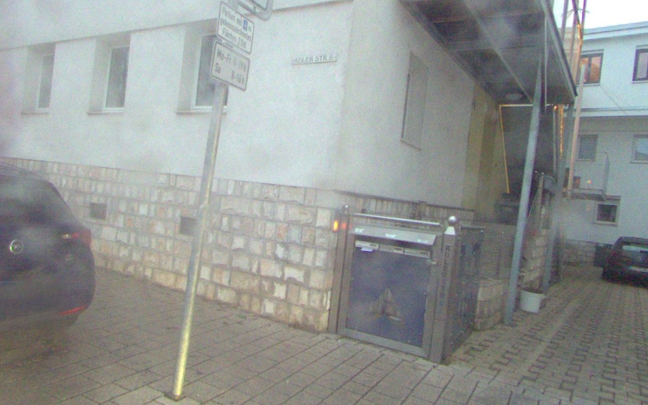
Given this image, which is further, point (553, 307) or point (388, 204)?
point (553, 307)

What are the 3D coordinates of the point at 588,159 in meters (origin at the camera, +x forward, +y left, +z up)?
(23.44, -11.54, 1.81)

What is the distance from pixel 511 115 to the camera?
454 inches

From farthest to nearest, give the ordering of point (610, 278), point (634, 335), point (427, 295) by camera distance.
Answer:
point (610, 278) > point (634, 335) > point (427, 295)

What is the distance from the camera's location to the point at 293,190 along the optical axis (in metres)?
5.51

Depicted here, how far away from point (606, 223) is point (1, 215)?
24.3 metres

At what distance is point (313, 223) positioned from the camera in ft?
17.7

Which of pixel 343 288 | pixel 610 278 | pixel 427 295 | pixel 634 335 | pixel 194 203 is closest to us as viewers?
pixel 427 295

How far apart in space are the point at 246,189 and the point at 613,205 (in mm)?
21454

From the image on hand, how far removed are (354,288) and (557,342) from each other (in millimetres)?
2985

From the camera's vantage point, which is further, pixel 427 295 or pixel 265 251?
pixel 265 251

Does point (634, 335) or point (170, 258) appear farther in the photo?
point (634, 335)

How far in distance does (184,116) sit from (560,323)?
6475 mm

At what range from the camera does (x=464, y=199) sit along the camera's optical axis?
9.86 meters

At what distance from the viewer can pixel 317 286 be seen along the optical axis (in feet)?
17.5

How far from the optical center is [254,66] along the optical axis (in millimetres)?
3379

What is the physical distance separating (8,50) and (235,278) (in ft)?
21.6

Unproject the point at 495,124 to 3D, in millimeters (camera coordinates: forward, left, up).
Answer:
(11602, -3777, 1667)

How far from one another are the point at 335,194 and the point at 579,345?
12.9 ft

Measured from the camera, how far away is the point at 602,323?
28.8ft

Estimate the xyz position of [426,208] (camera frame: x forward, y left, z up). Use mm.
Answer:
(7404, -1447, -85)

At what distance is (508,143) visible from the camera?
478 inches

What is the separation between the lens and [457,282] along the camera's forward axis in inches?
196
